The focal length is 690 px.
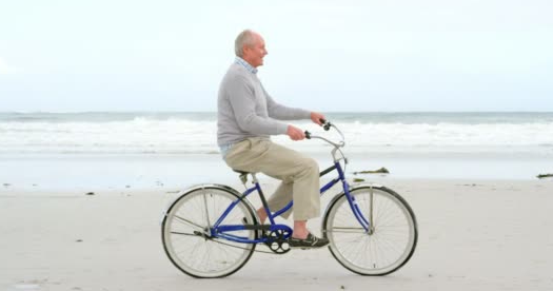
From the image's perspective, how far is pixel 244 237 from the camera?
4.89 m

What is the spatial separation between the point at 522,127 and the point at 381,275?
102ft

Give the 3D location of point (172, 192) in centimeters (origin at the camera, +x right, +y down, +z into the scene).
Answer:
(-147, 66, 977)

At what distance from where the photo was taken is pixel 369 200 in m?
4.84

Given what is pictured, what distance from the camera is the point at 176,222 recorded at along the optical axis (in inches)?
192

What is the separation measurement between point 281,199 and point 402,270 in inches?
41.8

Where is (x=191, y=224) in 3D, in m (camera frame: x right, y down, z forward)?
(-0.60, 0.55, 4.87)

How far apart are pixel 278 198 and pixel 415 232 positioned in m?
0.99

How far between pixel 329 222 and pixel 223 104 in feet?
3.69

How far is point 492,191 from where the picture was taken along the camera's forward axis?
9727mm

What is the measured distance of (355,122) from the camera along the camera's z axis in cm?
4438

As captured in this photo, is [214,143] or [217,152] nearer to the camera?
[217,152]

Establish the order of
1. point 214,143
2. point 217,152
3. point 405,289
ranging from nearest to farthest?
point 405,289 → point 217,152 → point 214,143

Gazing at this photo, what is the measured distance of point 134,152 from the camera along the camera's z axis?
1956cm

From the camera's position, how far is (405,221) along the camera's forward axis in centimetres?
483

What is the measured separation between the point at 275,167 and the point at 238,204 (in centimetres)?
39

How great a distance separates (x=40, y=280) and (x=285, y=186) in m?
1.81

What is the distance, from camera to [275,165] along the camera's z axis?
4686mm

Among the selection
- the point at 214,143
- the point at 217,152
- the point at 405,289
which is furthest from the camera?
the point at 214,143

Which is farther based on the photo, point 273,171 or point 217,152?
point 217,152

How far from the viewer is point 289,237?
480cm

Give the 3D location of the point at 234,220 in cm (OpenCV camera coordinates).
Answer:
(-30, 53, 488)

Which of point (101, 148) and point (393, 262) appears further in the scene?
point (101, 148)
